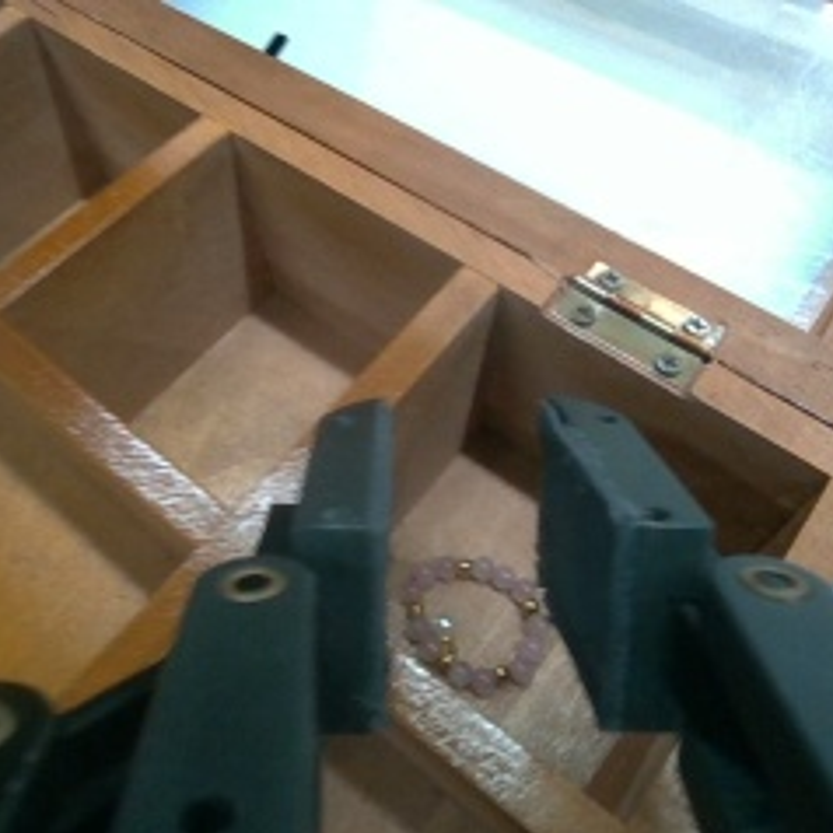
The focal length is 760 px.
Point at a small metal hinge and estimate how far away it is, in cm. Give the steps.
Pixel: (631, 323)
Edges: (563, 284), (704, 360)
Size in pixels = √((704 - 563)² + (360 - 284)²) = 160 px
True size ≈ 2.6 cm
Depth = focal length × true size / size in pixels = 760 × 2.6 / 160 = 12.3 cm
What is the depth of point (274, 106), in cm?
15.1
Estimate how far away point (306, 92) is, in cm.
15.5
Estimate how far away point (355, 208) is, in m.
0.137
